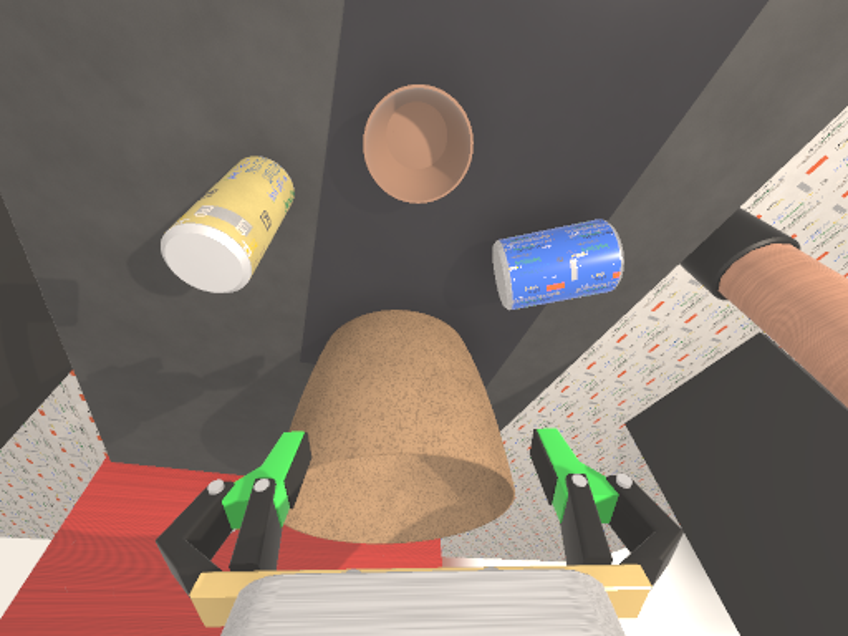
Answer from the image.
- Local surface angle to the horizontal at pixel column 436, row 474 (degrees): 86
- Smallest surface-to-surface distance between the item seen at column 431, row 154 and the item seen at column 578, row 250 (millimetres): 78
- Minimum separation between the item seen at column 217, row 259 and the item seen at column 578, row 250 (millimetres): 199
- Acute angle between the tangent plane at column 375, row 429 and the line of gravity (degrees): 1
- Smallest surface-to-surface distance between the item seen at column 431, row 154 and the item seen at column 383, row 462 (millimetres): 149
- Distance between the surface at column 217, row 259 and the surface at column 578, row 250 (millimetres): 292
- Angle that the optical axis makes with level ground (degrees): 47
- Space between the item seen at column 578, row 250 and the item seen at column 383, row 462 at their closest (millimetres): 78
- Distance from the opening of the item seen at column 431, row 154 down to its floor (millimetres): 35
